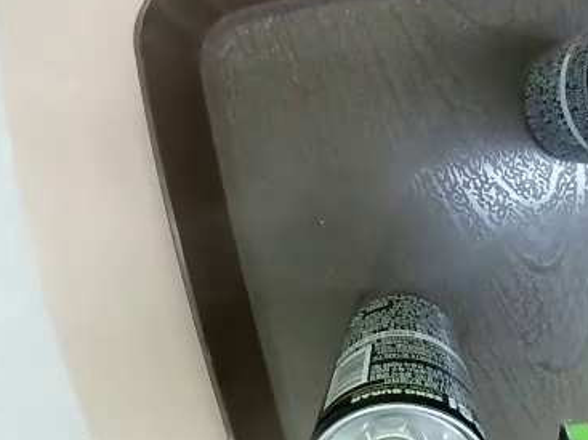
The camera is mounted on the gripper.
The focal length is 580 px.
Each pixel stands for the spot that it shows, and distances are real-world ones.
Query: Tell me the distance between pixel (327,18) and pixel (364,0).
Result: 0.017 m
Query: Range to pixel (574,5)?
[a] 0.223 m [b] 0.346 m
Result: a
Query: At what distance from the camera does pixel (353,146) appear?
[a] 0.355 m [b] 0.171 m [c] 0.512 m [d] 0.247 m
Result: d
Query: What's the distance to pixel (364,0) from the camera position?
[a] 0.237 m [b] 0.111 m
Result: a
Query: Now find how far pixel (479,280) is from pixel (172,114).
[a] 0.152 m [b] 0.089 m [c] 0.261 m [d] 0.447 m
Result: a
